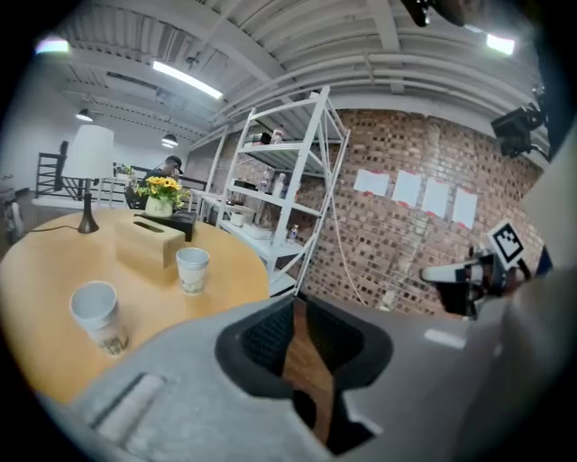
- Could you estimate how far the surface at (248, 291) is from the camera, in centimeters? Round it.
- Depth: 34 centimeters.
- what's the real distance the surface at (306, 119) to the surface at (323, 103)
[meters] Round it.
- Around 0.32 meters.
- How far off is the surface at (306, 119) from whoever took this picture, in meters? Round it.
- Close to 1.02 meters.
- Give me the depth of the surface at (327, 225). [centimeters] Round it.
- Maybe 126 centimeters.
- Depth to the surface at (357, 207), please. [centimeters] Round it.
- Depth: 111 centimeters.
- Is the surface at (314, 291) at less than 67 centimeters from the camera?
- No
